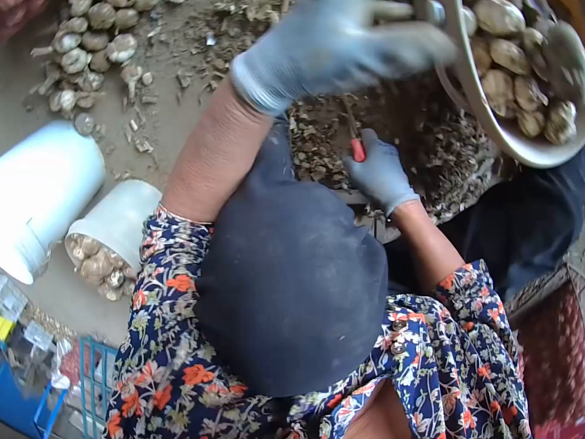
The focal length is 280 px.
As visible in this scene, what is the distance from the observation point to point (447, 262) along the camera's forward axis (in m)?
0.319

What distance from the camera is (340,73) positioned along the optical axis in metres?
0.143

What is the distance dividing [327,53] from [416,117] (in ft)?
1.354

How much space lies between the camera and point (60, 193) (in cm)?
46.0

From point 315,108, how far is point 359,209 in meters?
0.260

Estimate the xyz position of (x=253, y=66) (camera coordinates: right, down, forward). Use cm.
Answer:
(-2.2, -9.7, 15.7)

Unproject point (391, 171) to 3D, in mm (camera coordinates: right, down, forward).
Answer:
(134, -63, 350)

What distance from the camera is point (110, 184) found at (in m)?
0.647

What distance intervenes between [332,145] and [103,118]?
549 millimetres

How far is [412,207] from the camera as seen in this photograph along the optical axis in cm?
33.7

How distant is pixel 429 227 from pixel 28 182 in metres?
0.742

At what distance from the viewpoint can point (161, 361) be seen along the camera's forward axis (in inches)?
5.67

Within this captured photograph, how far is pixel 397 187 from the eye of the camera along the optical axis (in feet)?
1.125

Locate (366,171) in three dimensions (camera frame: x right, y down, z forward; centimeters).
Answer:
(10.1, -6.4, 36.2)

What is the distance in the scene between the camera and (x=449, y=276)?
1.034 feet

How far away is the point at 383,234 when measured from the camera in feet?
1.964

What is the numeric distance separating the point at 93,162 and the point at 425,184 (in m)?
0.811
